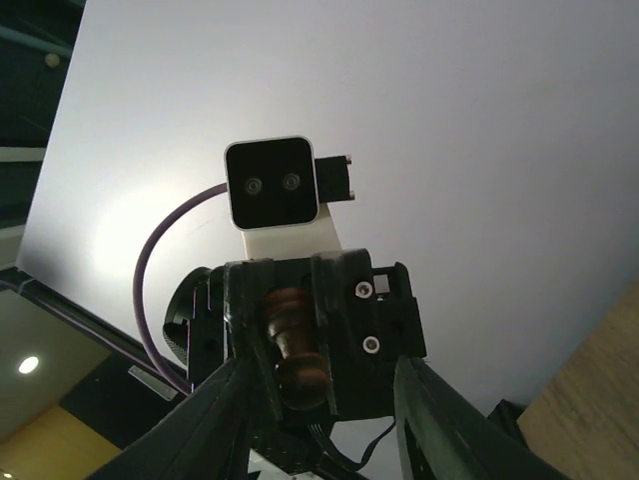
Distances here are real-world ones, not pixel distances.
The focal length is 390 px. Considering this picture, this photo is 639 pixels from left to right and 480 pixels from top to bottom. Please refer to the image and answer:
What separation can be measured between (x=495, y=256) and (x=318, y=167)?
50.4 cm

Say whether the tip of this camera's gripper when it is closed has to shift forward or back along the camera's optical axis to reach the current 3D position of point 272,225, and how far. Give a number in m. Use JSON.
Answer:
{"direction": "forward", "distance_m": 0.093}

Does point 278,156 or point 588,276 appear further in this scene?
point 588,276

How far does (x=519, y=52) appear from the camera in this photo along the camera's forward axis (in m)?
0.539

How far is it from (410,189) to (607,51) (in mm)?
315

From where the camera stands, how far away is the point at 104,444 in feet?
2.673

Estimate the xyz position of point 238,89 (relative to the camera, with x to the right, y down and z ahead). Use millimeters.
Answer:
(-127, -239, 619)

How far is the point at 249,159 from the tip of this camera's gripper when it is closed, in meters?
0.123

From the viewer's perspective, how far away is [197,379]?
17.2cm

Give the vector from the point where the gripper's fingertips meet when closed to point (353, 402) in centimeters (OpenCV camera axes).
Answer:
(1.0, 1.9, 3.2)

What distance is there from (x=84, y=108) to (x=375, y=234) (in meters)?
0.551

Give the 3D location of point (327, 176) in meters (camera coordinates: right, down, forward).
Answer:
(0.005, -0.031, 0.192)

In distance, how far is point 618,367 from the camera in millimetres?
463

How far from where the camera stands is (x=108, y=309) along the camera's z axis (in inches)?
29.99

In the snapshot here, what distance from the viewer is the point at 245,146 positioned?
7.40 inches

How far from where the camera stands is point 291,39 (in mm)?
588

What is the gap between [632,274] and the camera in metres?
0.576

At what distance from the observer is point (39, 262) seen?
2.518 ft

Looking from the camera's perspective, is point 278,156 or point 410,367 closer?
point 410,367

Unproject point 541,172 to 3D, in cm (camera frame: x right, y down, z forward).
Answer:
(33.0, -9.9, 56.9)

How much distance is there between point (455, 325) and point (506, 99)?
0.357m

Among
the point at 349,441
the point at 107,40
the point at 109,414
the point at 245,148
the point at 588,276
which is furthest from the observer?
the point at 109,414

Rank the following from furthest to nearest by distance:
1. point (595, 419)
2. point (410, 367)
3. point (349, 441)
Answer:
point (349, 441), point (595, 419), point (410, 367)

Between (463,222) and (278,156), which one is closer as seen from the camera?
(278,156)

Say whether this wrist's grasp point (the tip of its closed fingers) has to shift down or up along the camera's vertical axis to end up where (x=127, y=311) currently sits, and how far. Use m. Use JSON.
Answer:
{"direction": "down", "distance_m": 0.105}

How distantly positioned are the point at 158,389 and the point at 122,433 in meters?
0.106

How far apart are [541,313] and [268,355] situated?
0.635m
